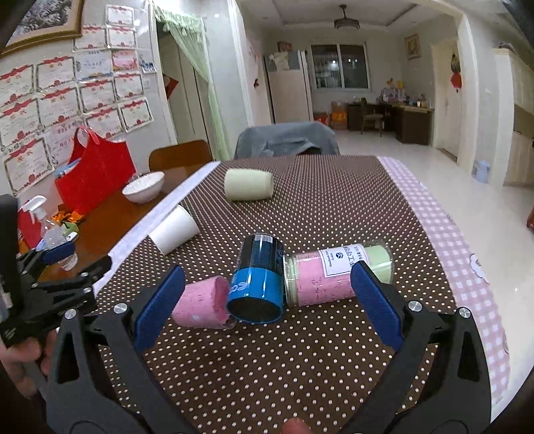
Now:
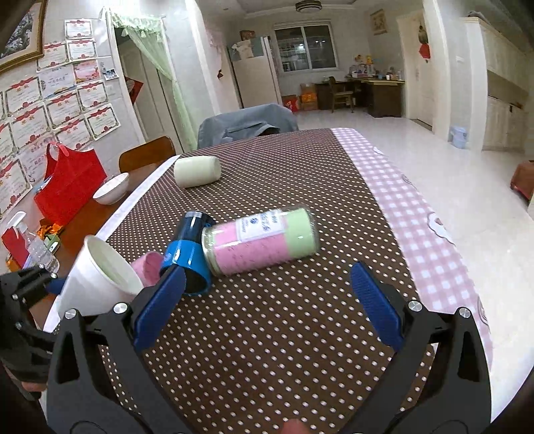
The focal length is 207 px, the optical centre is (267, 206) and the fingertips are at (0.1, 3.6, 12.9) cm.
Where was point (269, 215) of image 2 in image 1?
[353, 251]
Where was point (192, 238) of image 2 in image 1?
[267, 265]
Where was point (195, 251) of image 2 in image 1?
[269, 279]
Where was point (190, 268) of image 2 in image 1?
[265, 299]
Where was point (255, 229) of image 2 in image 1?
[342, 265]
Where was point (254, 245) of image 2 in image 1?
[339, 280]
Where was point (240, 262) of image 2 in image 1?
[321, 295]
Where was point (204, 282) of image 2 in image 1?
[276, 313]
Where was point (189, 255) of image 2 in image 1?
[262, 284]
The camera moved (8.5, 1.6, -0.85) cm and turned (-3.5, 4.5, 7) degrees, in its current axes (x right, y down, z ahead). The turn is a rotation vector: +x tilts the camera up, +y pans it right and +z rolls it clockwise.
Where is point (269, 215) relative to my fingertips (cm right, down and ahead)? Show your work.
Same point in image 1: (353, 251)
Lens distortion: too large to triangulate
Depth by eye ≈ 23.9 cm
Right of the camera = (x − centre x) × depth ÷ focal length = (269 − 267) × 23.9 ÷ 207 = 0.2 cm
Down from the camera = (y − centre y) × depth ÷ focal length = (215 − 206) × 23.9 ÷ 207 = 1.0 cm
Offset = (right, down, depth) − fingertips = (0.2, 1.0, 23.9) − (0.1, 3.6, 12.9) = (0.1, -2.6, 11.0) cm
Between the fingers? no
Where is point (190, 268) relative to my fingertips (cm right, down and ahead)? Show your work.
Same point in image 1: (265, 299)
Lens distortion: too large to triangulate
Depth by eye ≈ 21.4 cm
Right of the camera ≈ -8.7 cm
Down from the camera ≈ 7.0 cm
Offset = (right, down, depth) − fingertips = (-8.7, 7.0, 21.4) − (0.1, 3.6, 12.9) = (-8.8, 3.4, 8.5) cm
Between the fingers? no
